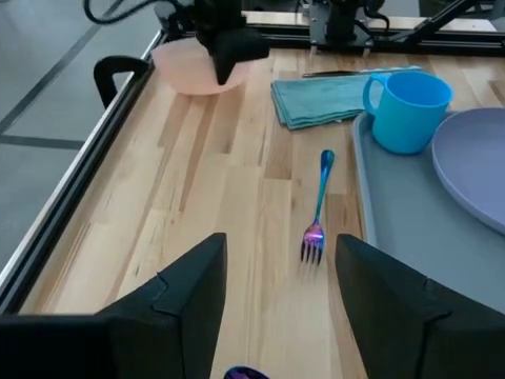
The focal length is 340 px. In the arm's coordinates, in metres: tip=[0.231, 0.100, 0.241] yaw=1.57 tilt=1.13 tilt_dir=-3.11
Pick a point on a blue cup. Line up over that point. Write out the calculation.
Blue cup: at (408, 114)
Going straight down, the gripper lands: below the picture
Gap right in the picture: about 0.175 m
Gap up in the picture: about 0.314 m
Picture right, in the arm's axes = (cos(yaw), sin(yaw)) = (cos(1.57), sin(1.57)) = (0.001, 1.000)
Picture up, in the arm's axes = (-sin(yaw), cos(yaw)) = (-1.000, 0.001)
Move = gap right * picture right + gap up * picture up = 0.175 * (0.001, 1.000) + 0.314 * (-1.000, 0.001) = (-0.314, 0.175) m
Target = tip + move = (0.231, 0.100) + (-0.314, 0.175) = (-0.083, 0.275) m
Distance to move = sqrt((-0.314)^2 + 0.175^2) = 0.359 m
Lined up already (within 0.02 m)? 0.359 >= 0.02, so no
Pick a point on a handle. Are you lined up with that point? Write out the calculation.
Handle: at (327, 154)
Going straight down, the gripper lands: below the picture
Gap right in the picture: about 0.078 m
Gap up in the picture: about 0.326 m
Picture right, in the arm's axes = (cos(yaw), sin(yaw)) = (cos(1.57), sin(1.57)) = (0.001, 1.000)
Picture up, in the arm's axes = (-sin(yaw), cos(yaw)) = (-1.000, 0.001)
Move = gap right * picture right + gap up * picture up = 0.078 * (0.001, 1.000) + 0.326 * (-1.000, 0.001) = (-0.326, 0.078) m
Target = tip + move = (0.231, 0.100) + (-0.326, 0.078) = (-0.095, 0.178) m
Distance to move = sqrt((-0.326)^2 + 0.078^2) = 0.335 m
Lined up (within 0.02 m)? 0.335 >= 0.02, so no
